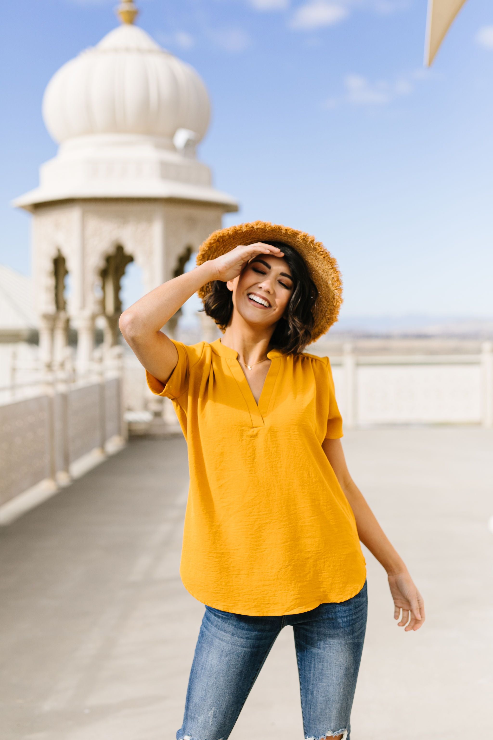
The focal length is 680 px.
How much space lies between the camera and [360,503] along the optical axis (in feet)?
5.46

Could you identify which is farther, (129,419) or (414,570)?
(129,419)

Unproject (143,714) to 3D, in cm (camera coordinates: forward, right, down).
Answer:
(264, -40, 133)

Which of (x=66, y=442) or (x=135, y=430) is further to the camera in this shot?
(x=135, y=430)

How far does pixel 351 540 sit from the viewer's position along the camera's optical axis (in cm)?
152

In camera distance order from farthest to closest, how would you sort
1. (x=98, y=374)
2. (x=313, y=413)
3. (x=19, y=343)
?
1. (x=19, y=343)
2. (x=98, y=374)
3. (x=313, y=413)

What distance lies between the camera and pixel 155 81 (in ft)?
32.2

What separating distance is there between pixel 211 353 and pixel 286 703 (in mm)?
1806

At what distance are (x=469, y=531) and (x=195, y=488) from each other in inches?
168

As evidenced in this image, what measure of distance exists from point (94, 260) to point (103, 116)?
2.12 metres

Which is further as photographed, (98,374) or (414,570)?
(98,374)

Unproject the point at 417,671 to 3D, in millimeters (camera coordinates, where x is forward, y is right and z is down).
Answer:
(2973, 741, 1311)

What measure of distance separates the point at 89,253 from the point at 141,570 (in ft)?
20.7

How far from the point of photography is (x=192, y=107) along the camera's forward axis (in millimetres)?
10211

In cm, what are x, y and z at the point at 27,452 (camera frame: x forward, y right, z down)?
(586, -188, 70)

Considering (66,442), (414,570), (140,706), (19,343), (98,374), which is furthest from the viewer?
(19,343)

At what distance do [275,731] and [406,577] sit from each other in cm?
119

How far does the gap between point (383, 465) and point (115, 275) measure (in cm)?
598

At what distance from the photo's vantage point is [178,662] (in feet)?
10.2

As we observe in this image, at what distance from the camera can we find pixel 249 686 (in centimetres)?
148

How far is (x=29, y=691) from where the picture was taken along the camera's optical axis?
9.25 feet

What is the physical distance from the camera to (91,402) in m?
8.11

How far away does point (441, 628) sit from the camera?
3.44m
